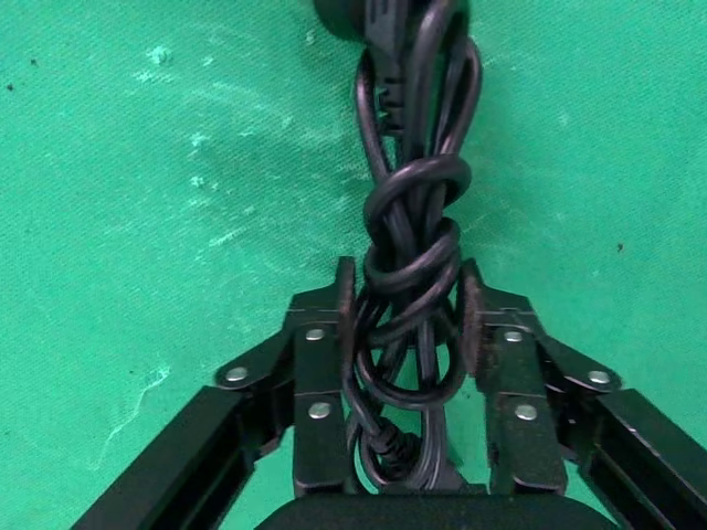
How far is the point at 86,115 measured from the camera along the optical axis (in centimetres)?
16.2

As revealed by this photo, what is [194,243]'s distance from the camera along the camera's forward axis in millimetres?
178

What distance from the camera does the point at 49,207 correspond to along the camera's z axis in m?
0.172

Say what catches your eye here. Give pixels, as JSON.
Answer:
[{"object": "power cord", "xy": [410, 210]}]

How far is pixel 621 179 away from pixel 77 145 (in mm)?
192

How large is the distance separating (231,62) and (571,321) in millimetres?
161

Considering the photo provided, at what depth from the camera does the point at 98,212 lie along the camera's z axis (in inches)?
6.82

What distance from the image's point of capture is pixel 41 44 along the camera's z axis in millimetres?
155

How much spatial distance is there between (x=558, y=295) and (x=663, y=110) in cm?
7.7

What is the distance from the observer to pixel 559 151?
17.0 cm

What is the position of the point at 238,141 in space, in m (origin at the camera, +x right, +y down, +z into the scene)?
(-0.039, -0.042, 0.166)

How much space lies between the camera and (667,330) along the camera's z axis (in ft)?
0.641

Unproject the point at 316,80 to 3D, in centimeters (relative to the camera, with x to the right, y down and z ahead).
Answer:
(-1.2, -6.1, 16.0)

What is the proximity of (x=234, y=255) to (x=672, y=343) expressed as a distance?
185mm

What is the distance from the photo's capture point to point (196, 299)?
0.608 ft
